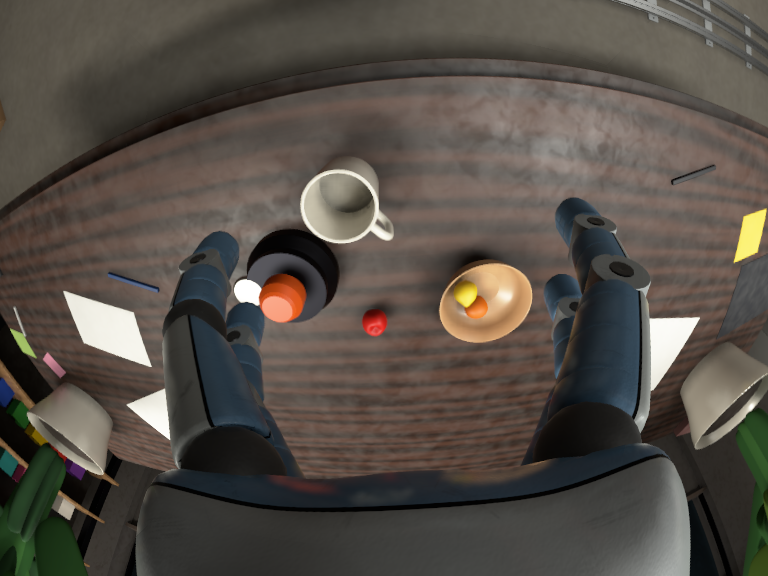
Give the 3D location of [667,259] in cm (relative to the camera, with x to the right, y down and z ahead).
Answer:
(57.7, -5.8, 49.5)

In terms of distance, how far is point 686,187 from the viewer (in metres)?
0.410

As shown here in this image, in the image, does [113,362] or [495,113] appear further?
[113,362]

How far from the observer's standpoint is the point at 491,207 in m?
0.459

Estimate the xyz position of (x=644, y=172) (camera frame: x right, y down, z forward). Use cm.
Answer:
(43.6, -19.3, 40.7)

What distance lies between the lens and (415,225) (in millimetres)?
477

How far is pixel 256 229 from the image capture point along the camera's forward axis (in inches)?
18.88

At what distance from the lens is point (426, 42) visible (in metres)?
0.890

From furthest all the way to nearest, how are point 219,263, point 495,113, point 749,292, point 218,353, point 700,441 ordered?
point 700,441 > point 749,292 > point 495,113 > point 219,263 > point 218,353

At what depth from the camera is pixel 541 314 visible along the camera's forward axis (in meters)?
0.569

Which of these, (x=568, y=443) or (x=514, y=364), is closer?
(x=568, y=443)

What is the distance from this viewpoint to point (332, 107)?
38.3 centimetres

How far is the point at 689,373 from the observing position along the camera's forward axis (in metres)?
0.713

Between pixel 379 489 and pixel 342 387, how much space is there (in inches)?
26.70

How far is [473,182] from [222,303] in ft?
1.371

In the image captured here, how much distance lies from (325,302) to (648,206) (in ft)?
1.929

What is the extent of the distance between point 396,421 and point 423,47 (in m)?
1.146

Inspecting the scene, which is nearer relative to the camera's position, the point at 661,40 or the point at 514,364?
the point at 514,364

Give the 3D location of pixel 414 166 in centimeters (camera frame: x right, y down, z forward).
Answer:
(4.2, -16.6, 42.8)

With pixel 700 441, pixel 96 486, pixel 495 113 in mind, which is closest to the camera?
pixel 495 113

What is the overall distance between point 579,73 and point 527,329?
0.467 m

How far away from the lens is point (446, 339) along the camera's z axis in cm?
60.0

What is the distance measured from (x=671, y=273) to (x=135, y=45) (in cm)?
189.2
